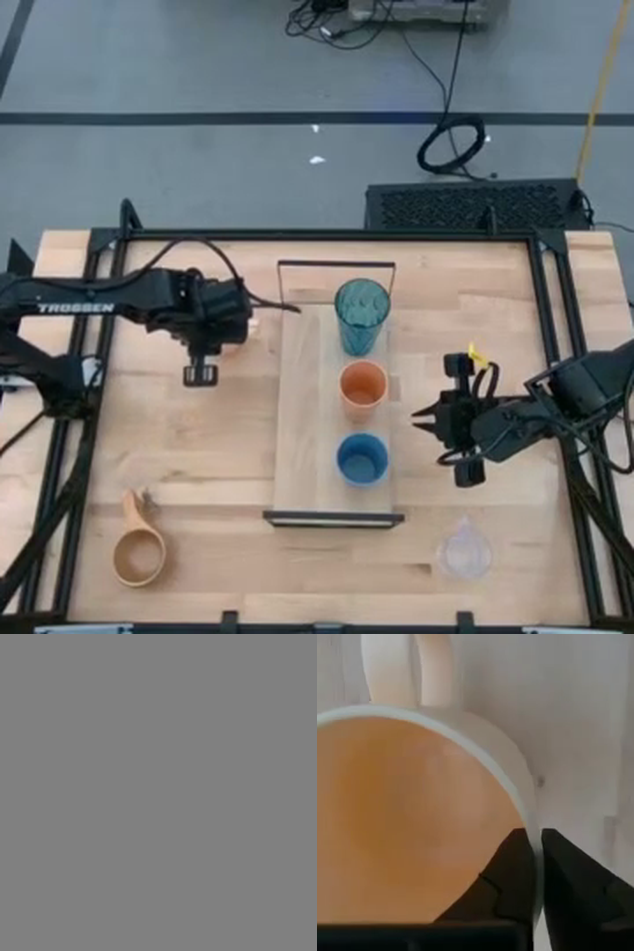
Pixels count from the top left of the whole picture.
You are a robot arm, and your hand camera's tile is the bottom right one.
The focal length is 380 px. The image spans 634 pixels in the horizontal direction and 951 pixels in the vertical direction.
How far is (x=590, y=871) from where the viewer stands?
7.6 cm

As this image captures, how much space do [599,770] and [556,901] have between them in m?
0.116

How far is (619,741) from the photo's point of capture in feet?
0.579

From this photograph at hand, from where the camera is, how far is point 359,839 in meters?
0.149

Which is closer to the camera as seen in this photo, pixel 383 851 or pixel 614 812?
pixel 383 851

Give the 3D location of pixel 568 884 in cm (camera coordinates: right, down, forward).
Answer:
(1.8, 1.8, 7.2)

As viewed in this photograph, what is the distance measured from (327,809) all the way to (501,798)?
6.7 cm

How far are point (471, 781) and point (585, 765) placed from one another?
61 millimetres

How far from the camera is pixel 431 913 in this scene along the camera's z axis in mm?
142

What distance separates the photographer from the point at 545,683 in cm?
17.8

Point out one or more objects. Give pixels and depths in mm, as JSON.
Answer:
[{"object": "orange handled mug", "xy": [373, 826], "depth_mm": 154}, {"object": "handle", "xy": [397, 641], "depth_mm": 107}]

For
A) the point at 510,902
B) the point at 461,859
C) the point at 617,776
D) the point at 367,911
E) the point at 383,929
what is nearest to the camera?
the point at 383,929

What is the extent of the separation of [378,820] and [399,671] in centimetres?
6.8

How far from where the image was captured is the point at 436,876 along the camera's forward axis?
157 mm

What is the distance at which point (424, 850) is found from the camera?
0.532 feet

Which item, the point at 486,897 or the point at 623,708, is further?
the point at 623,708

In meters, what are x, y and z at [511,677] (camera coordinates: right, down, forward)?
(0.018, -0.056, 0.181)

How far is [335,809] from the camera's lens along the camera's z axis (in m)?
0.140
